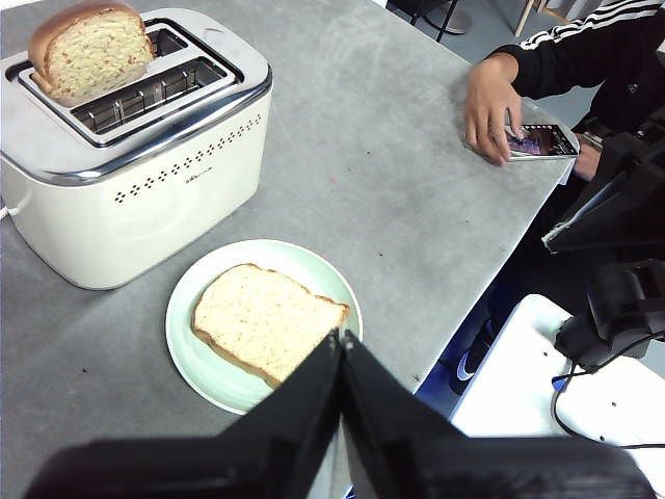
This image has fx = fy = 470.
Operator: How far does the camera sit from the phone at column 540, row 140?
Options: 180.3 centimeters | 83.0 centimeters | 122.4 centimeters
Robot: 83.0 centimeters
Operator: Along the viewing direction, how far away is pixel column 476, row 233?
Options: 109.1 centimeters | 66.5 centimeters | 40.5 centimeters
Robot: 66.5 centimeters
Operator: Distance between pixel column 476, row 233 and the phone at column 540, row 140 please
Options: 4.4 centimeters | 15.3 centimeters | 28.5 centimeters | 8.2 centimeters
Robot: 28.5 centimeters
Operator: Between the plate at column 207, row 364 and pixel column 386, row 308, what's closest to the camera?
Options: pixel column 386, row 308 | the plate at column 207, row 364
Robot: the plate at column 207, row 364
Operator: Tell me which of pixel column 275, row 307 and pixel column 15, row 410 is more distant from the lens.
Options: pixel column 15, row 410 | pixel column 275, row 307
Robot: pixel column 275, row 307
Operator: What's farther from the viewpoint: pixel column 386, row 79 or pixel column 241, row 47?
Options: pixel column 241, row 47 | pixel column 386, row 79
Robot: pixel column 386, row 79
